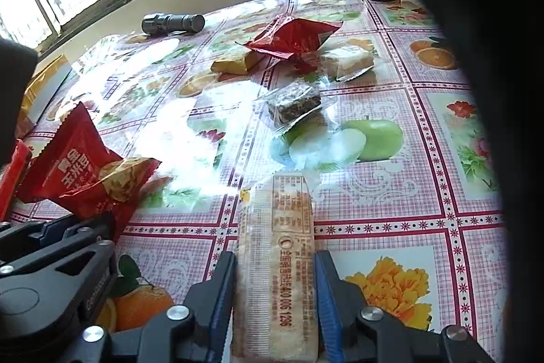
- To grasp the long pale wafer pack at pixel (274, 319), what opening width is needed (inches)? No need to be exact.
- Roughly 1 inch
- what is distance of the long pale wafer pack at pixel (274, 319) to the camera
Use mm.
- Roughly 95 millimetres
